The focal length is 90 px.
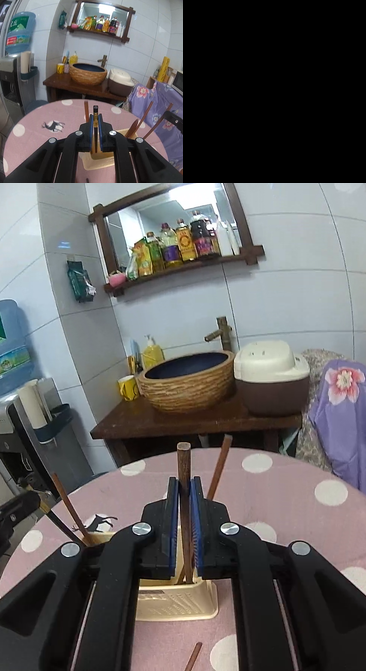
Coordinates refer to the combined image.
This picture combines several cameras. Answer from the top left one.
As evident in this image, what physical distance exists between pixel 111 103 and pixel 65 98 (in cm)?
49.8

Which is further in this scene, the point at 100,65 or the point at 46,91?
the point at 100,65

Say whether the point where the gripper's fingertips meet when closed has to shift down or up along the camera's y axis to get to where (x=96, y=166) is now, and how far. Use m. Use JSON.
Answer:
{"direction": "down", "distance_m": 0.195}

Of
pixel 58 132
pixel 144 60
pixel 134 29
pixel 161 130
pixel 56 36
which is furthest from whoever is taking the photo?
pixel 144 60

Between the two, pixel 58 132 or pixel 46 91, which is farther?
pixel 46 91

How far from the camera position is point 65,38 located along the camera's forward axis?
927 millimetres

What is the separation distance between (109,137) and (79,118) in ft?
1.242

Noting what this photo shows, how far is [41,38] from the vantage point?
1.923ft

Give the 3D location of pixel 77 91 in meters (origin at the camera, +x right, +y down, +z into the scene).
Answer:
(-0.120, 0.000, 0.728)

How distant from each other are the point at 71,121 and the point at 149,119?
2.356 ft

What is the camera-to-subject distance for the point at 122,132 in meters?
0.212

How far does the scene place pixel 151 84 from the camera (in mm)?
1046

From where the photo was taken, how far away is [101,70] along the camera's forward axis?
36.25 inches

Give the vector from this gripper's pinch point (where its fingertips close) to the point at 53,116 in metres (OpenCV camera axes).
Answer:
(-0.201, 0.087, 0.266)

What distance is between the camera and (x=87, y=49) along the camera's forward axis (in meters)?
0.996

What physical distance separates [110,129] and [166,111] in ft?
0.464

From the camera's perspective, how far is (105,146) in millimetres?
59

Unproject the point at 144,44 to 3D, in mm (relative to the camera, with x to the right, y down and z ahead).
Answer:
(703, -646, 882)

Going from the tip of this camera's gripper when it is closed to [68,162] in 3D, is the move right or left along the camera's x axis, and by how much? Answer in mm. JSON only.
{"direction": "left", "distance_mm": 21}

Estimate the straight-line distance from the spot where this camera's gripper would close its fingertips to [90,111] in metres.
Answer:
0.368

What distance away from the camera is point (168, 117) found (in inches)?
4.54

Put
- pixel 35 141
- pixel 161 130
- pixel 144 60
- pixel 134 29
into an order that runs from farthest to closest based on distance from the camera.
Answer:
pixel 144 60
pixel 134 29
pixel 161 130
pixel 35 141

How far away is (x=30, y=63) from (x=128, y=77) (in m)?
0.808

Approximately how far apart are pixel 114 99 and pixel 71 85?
400mm

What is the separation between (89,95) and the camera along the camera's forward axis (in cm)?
86.3

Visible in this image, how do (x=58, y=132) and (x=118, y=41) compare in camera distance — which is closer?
(x=58, y=132)

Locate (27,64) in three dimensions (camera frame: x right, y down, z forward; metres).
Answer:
(-0.495, -0.215, 0.512)
